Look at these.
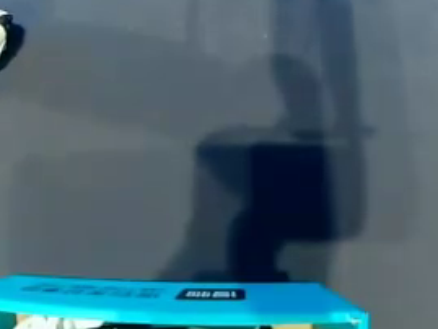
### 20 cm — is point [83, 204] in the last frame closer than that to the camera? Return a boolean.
False

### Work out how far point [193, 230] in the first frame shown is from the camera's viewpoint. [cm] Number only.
35.6

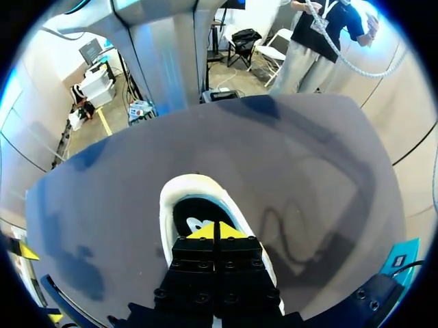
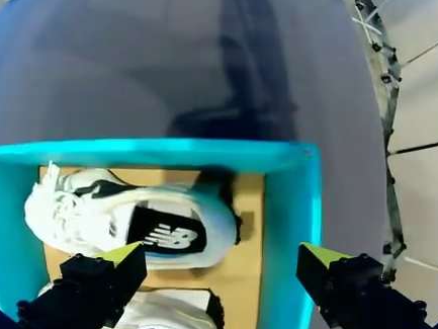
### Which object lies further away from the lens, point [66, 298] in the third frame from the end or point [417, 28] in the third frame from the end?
point [417, 28] in the third frame from the end

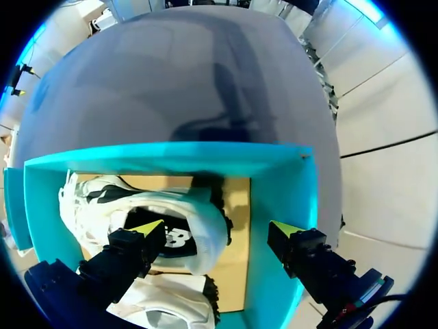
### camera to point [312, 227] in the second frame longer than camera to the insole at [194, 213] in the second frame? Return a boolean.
True

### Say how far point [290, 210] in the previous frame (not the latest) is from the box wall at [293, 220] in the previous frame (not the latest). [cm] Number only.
1.4

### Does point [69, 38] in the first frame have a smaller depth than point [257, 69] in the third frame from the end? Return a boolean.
True

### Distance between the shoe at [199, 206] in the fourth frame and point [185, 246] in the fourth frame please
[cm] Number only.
6.2

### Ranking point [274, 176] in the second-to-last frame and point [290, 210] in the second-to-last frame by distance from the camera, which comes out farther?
point [274, 176] in the second-to-last frame

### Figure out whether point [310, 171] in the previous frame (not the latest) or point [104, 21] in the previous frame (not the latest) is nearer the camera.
point [310, 171] in the previous frame (not the latest)

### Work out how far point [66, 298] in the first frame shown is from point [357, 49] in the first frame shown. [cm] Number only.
41.5

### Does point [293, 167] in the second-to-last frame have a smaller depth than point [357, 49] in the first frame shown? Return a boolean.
True

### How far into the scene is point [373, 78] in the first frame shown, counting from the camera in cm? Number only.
38.3

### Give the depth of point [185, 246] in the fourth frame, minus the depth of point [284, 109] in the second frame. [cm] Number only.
-16.7

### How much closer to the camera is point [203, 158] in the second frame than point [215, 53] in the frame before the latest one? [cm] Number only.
4.8

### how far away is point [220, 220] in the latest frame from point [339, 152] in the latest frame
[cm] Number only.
31.8

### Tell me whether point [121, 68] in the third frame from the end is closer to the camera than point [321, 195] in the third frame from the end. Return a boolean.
False

